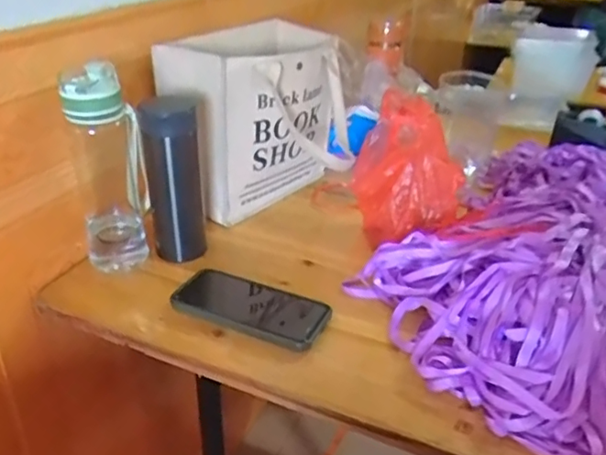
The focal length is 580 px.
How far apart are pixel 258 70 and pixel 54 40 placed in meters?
0.23

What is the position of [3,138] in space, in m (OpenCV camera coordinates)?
(-0.303, -0.089, 0.581)

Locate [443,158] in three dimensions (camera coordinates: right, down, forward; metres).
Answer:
(0.175, -0.086, 0.717)

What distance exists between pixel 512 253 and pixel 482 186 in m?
0.36

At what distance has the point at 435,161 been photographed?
708 millimetres

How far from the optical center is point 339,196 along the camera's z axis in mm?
889

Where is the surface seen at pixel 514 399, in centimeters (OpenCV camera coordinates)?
(17.9, 14.5, 48.7)

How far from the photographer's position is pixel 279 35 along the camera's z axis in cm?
85.9

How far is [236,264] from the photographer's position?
704 millimetres

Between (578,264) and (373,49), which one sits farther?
(373,49)

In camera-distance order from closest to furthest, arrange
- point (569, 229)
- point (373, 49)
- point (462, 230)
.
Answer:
point (569, 229), point (462, 230), point (373, 49)

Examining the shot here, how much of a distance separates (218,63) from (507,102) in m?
1.29

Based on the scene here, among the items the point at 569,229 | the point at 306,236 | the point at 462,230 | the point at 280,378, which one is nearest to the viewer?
the point at 280,378

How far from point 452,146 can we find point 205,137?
16.90 inches

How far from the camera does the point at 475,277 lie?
1.963ft

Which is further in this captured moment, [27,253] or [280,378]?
[27,253]

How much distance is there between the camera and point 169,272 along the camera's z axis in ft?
2.27

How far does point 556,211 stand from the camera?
0.64 metres

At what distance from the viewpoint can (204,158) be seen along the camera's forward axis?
0.77m

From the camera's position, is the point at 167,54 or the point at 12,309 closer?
the point at 12,309

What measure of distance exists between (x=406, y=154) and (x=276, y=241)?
0.20m

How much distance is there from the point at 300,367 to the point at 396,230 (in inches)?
10.12

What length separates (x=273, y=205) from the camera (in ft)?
2.81
